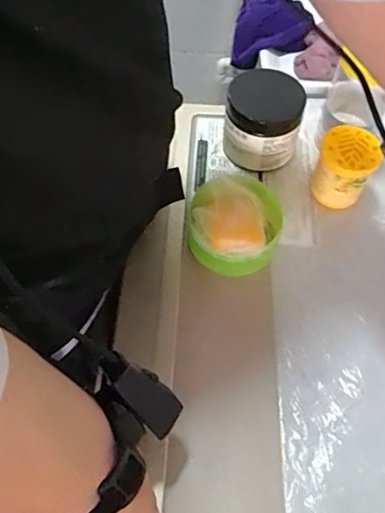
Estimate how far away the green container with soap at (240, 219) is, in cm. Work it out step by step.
Opposite edges: (233, 174), (233, 277)
Real size ≈ 10.9 cm
Size in the image = 277 − 174 = 103 px
Focal length ≈ 510 px
Depth = focal length × real size ÷ size in the image = 510 × 10.9 ÷ 103 = 54.0 cm
